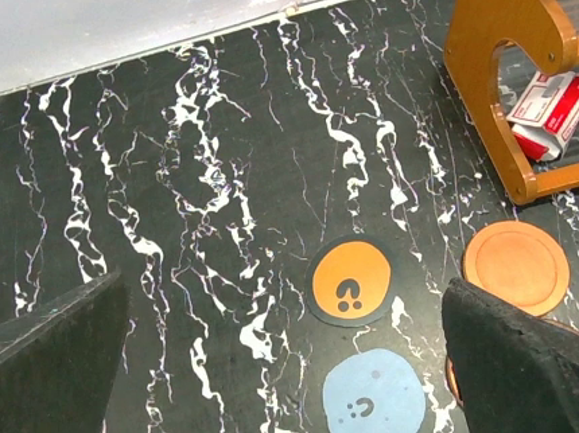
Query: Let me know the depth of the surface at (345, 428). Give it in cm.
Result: 42 cm
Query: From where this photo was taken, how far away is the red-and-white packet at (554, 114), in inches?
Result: 19 in
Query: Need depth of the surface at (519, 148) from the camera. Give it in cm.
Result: 47 cm
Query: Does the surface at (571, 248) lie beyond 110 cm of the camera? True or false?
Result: false
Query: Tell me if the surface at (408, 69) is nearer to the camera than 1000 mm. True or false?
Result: true
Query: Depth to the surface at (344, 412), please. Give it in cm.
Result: 43 cm
